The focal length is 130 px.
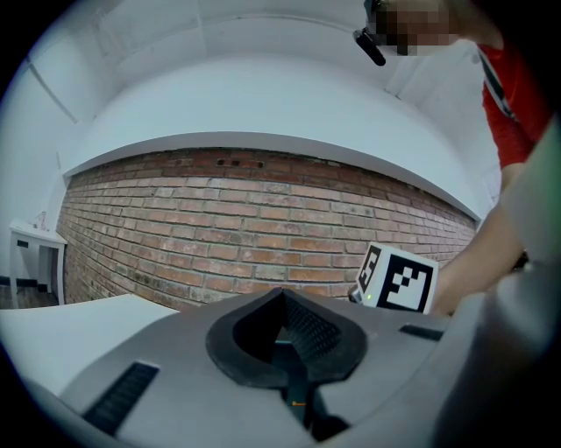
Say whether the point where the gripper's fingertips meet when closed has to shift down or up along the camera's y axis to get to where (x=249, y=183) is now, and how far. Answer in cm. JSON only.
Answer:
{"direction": "up", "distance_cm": 23.0}

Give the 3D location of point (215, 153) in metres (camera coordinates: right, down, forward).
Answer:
(-0.326, -0.351, 0.579)

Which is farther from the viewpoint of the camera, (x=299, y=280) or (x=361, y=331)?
(x=299, y=280)

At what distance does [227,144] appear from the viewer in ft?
1.732

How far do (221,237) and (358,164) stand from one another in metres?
0.723

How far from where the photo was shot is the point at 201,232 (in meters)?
0.487

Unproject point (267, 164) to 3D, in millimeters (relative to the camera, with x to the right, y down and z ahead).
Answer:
(-59, -280, 589)

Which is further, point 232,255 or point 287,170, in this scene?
point 287,170

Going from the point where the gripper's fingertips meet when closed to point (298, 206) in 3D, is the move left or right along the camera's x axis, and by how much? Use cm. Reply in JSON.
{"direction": "right", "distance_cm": 6.9}

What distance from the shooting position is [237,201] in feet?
1.747

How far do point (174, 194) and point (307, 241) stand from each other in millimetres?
631

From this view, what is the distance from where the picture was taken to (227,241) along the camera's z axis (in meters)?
0.489

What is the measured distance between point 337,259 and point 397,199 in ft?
1.834

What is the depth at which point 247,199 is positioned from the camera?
53.8 centimetres

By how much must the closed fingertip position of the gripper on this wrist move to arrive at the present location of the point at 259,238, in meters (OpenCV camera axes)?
(-0.087, 0.005, 0.394)

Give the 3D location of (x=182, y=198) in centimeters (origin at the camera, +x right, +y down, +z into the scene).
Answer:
(-43.9, -11.4, 51.2)

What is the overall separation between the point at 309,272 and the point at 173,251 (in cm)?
56.0

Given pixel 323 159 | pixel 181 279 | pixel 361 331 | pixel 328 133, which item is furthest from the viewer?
pixel 323 159

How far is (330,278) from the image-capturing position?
491 millimetres

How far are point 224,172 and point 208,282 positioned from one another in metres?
0.472

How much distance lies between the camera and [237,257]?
18.87 inches

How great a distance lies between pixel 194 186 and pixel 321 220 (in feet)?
1.923

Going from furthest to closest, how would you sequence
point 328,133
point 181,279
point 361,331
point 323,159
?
1. point 323,159
2. point 328,133
3. point 181,279
4. point 361,331

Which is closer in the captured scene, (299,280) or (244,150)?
(299,280)

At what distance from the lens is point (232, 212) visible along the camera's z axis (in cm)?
51.8

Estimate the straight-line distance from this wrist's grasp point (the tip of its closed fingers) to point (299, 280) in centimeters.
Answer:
40.9

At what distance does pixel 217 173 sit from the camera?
0.555m
